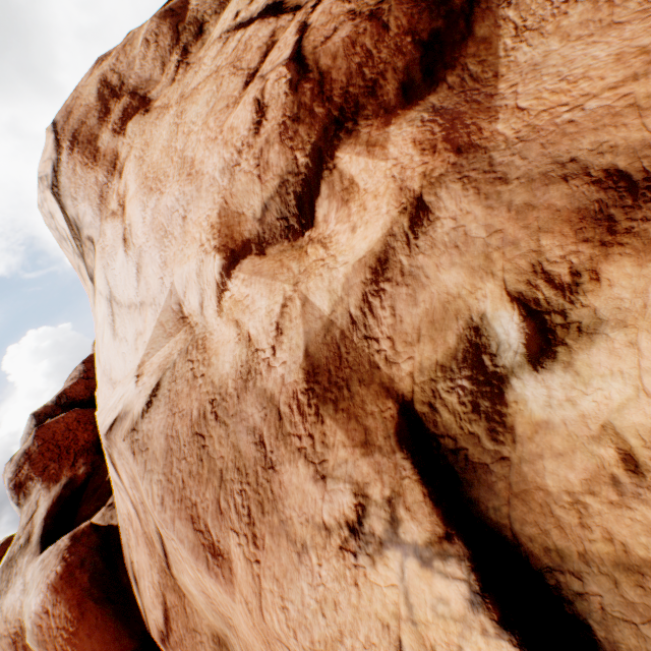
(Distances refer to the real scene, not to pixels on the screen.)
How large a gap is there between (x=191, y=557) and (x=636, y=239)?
4116 mm

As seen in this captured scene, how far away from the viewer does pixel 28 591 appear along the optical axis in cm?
591

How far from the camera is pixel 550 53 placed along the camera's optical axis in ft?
8.19

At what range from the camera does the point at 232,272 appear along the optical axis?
10.9ft

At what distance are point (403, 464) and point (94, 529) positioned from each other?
7.61 m

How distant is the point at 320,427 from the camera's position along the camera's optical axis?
249cm

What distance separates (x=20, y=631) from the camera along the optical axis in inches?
268

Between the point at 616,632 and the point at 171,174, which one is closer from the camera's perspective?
the point at 616,632

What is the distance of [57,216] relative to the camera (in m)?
8.13

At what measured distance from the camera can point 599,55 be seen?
212 cm

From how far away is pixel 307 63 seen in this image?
3186 millimetres

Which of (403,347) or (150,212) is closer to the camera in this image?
(403,347)

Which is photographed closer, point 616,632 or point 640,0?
point 616,632

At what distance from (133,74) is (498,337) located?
9171mm

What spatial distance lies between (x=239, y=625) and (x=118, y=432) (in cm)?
245

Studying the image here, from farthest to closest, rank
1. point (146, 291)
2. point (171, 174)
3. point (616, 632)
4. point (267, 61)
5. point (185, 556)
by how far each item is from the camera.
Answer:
1. point (146, 291)
2. point (171, 174)
3. point (267, 61)
4. point (185, 556)
5. point (616, 632)

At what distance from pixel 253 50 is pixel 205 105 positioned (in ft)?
3.14

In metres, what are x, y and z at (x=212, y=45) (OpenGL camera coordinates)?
(-2.00, 4.94, -5.73)

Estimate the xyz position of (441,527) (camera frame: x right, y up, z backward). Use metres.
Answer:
(0.70, -1.21, -1.95)

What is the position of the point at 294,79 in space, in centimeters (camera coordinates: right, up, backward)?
(-31, 242, -321)

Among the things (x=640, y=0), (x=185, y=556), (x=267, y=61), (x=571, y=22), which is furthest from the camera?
(x=267, y=61)

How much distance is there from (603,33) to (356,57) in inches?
74.1

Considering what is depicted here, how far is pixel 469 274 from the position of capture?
2027 millimetres
